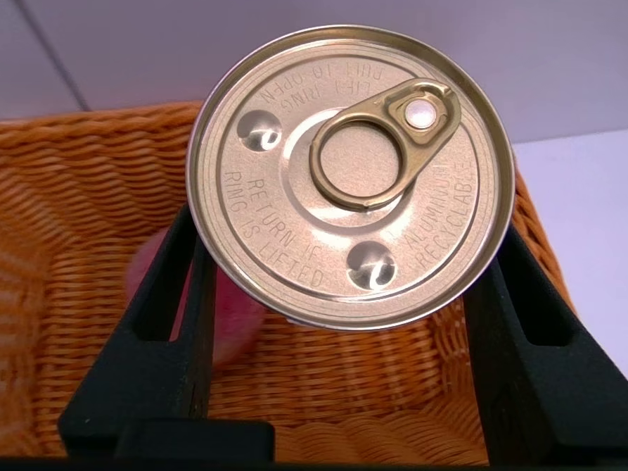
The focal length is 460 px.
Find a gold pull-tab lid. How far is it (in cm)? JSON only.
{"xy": [413, 110], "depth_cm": 9.6}
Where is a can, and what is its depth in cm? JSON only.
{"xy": [350, 162], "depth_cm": 9.4}
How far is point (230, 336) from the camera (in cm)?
21.9
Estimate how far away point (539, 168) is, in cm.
32.9
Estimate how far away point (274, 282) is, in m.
0.09
